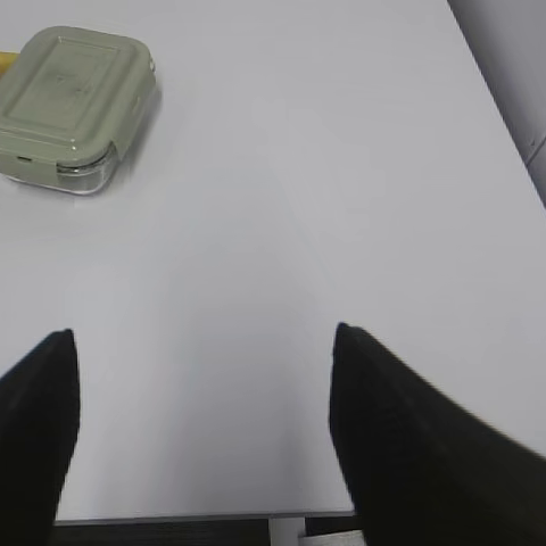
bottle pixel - Not in view
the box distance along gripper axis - 12.7 in
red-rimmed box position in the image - Not in the image
